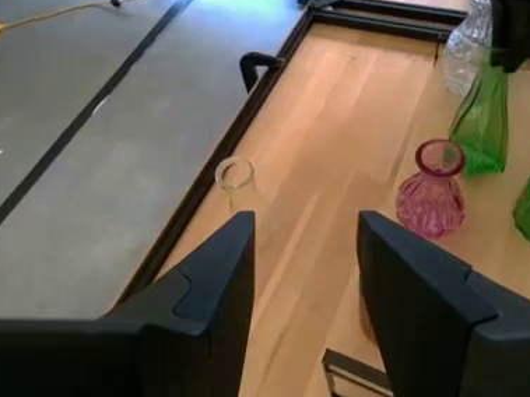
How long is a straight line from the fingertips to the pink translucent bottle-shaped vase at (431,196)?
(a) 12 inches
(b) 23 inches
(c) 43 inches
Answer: (a)
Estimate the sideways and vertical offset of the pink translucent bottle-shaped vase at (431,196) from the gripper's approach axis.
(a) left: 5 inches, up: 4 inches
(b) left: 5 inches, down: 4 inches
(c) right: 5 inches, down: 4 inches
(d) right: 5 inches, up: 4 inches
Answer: (c)
